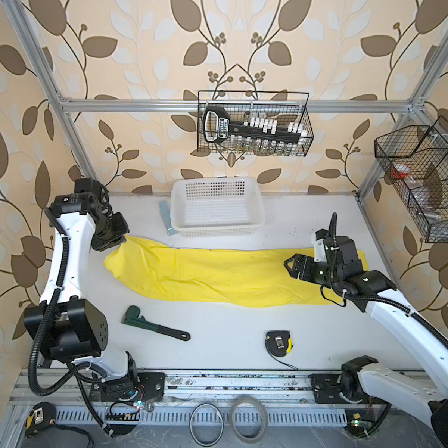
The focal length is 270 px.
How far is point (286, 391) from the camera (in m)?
0.76
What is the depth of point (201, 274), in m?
0.97
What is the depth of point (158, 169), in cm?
116.7
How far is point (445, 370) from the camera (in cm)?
42.1
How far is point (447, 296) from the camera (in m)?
0.81
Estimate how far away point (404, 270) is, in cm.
100.2
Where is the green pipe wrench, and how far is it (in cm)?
(133, 316), 86.7 cm
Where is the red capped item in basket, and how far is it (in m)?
(400, 171), 0.826 m
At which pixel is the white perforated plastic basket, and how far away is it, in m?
(199, 207), 1.190 m
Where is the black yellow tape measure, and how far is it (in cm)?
(279, 344), 80.4 cm
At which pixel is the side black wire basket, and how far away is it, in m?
(435, 172), 0.817 m
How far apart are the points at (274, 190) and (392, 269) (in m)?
0.56
